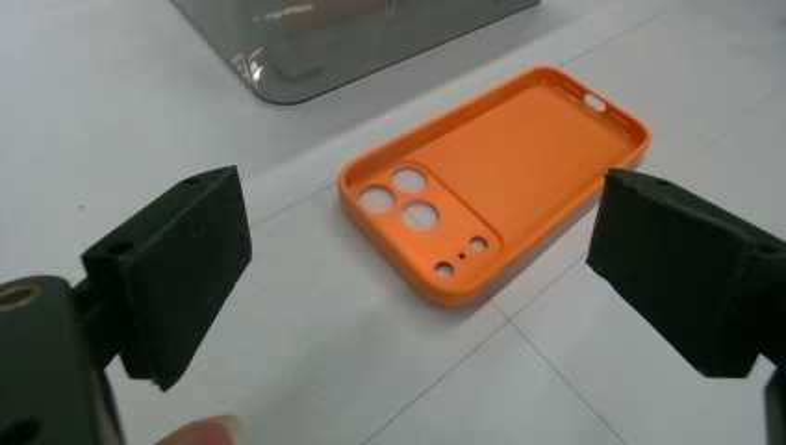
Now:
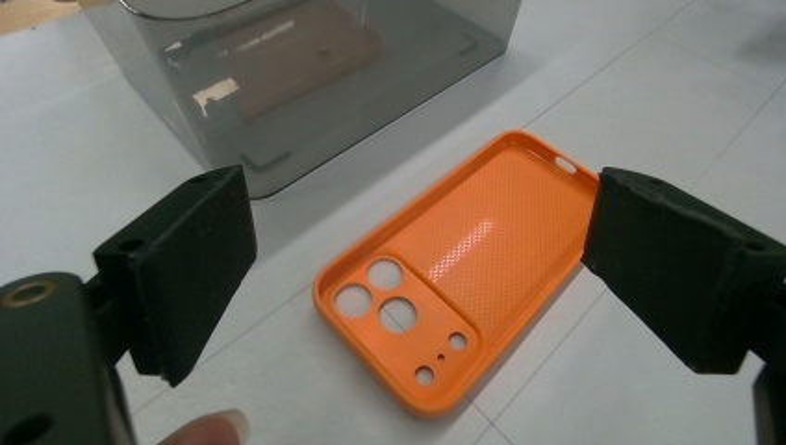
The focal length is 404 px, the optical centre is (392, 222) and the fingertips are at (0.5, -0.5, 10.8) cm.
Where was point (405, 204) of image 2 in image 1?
[432, 124]
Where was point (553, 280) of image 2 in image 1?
[576, 202]
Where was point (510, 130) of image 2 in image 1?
[542, 66]
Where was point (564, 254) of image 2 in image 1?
[588, 181]
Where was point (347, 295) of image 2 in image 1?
[371, 194]
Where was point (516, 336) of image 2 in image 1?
[536, 245]
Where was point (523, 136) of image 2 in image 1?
[555, 73]
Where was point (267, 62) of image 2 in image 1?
out of view
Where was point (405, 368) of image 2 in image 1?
[426, 261]
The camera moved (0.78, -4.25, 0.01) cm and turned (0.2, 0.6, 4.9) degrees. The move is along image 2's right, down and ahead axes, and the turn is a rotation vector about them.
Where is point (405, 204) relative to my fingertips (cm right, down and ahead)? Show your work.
Match in image 1: (432, 124)
Lens distortion: small
Without the rotation = (432, 124) rotated by (-0.2, -0.6, -4.9) degrees = (419, 123)
Disparity in y = 123 - 204 = -81 px
Pixels from centre = 123 - 222 = -99 px
Depth = (focal length · move down - pixels from centre · move ahead) / disparity = (404 · (-4.25) - (-99) · 0.01) / (-81) = (-1717 - (-0.99)) / (-81) = -1716.01 / (-81) = 21.2 cm
Right of the camera = (x - centre x) · depth / focal length = (405 - 392) · 21.2 / 404 = 0.7 cm
Down from the camera = (y - centre y) · depth / focal length = (204 - 222) · 21.2 / 404 = -0.9 cm
From the fingertips = (right, down, depth) - fingertips = (0.7, -0.9, 21.2) - (0.5, -0.5, 10.8) = (0.2, -0.4, 10.4) cm
If I closed now, would that point be between the fingertips? no
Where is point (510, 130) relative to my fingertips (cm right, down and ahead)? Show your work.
Match in image 1: (542, 66)
Lens distortion: small
Without the rotation = (542, 66) rotated by (-0.2, -0.6, -4.9) degrees = (523, 56)
Disparity in y = 56 - 130 = -74 px
Pixels from centre = 56 - 222 = -166 px
Depth = (focal length · move down - pixels from centre · move ahead) / disparity = (404 · (-4.25) - (-166) · 0.01) / (-74) = (-1717 - (-1.66)) / (-74) = -1715.34 / (-74) = 23.2 cm
Right of the camera = (x - centre x) · depth / focal length = (510 - 392) · 23.2 / 404 = 6.8 cm
Down from the camera = (y - centre y) · depth / focal length = (130 - 222) · 23.2 / 404 = -5.3 cm
From the fingertips = (right, down, depth) - fingertips = (6.8, -5.3, 23.2) - (0.5, -0.5, 10.8) = (6.3, -4.8, 12.4) cm
If I closed now, would that point be between the fingertips? no
